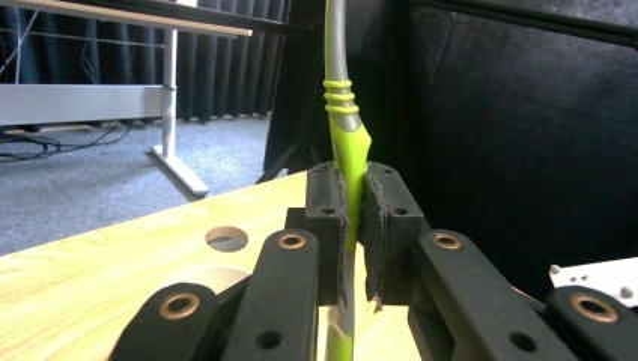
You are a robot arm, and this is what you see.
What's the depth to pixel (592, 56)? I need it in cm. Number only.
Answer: 90.9
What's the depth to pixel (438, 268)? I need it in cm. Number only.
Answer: 6.4
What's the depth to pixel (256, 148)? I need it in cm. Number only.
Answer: 213.0
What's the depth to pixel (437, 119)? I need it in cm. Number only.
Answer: 122.0
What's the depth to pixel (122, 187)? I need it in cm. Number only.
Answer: 145.8
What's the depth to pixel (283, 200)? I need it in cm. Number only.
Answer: 49.2
